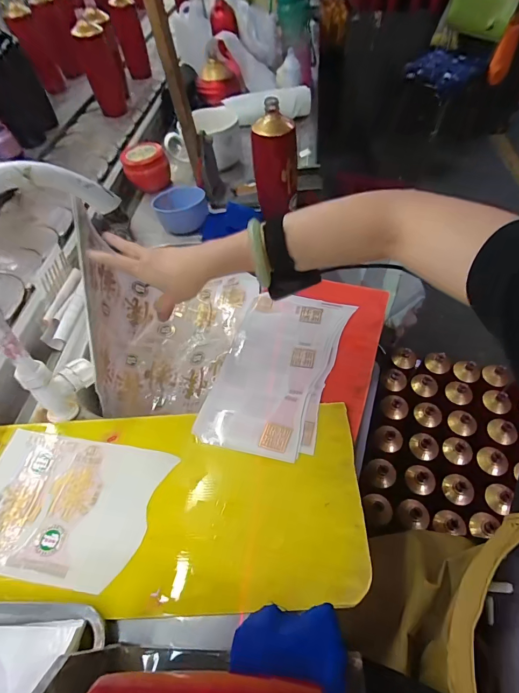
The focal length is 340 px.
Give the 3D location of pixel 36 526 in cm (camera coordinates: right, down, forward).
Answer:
(-26.7, 22.4, 41.0)

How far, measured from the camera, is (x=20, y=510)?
1.399ft

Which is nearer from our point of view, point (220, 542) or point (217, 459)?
point (220, 542)

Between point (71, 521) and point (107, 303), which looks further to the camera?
point (107, 303)

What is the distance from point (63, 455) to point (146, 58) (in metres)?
1.356

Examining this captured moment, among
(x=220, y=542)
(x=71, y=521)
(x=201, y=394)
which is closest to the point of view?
(x=220, y=542)

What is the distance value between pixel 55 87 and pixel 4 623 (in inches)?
59.58

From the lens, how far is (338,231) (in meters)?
0.367

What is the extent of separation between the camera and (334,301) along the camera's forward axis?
0.594 m

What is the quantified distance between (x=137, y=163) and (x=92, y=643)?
90.5 cm

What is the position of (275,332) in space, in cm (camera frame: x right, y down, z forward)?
(3.0, -1.4, 56.3)

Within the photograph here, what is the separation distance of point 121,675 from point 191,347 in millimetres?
515

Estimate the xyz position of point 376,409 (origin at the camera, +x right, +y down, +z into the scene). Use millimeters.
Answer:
(334, 187, 915)

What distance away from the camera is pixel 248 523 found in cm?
37.3

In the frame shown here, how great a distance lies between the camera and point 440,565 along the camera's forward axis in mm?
397

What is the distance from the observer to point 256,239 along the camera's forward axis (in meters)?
0.407

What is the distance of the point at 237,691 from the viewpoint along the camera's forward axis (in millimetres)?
224

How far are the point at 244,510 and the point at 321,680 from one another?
179 millimetres

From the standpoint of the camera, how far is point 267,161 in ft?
2.240

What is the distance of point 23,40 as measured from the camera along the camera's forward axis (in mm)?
1236

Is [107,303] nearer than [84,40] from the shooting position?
Yes

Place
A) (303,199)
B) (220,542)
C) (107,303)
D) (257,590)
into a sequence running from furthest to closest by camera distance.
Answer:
(303,199), (107,303), (220,542), (257,590)

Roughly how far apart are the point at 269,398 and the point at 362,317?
0.220 meters
